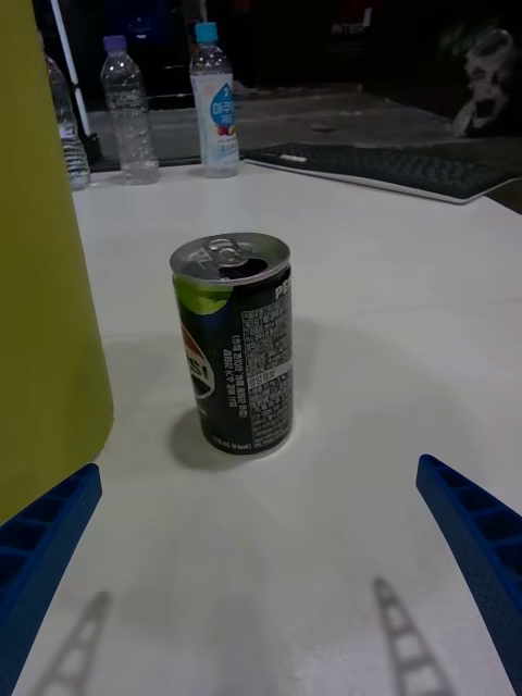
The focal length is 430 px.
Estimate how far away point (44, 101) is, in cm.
16.3
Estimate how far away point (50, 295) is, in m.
0.177
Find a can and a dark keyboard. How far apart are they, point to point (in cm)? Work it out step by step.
Can: at (234, 348), depth ≈ 18.4 cm
Dark keyboard: at (381, 169), depth ≈ 62.5 cm
Offset across the image ≈ 32.9 cm
Depth offset = 62.5 − 18.4 = 44.1 cm
Distance = √(offset across the image² + depth offset²) = √(32.9² + 44.1²) = 55.0 cm
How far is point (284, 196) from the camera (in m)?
0.614
